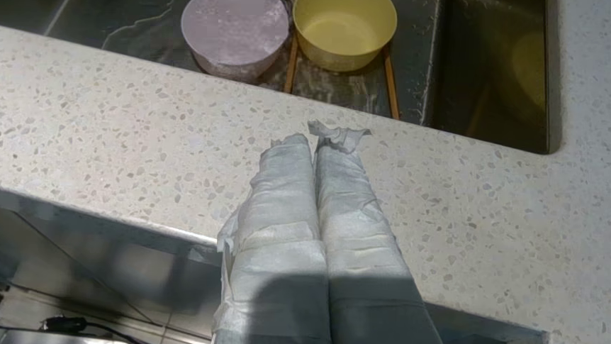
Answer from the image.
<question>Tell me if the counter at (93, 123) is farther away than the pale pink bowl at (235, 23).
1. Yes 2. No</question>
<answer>2</answer>
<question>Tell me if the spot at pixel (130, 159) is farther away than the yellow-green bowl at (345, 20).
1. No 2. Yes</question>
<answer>1</answer>
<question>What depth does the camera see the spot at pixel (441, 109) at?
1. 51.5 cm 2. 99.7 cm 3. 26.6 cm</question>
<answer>1</answer>
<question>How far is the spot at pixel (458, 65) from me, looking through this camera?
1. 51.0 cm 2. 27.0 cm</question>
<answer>1</answer>
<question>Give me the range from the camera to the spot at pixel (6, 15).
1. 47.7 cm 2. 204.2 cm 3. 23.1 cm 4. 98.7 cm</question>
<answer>1</answer>
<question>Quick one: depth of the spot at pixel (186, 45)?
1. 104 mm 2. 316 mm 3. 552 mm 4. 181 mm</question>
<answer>3</answer>
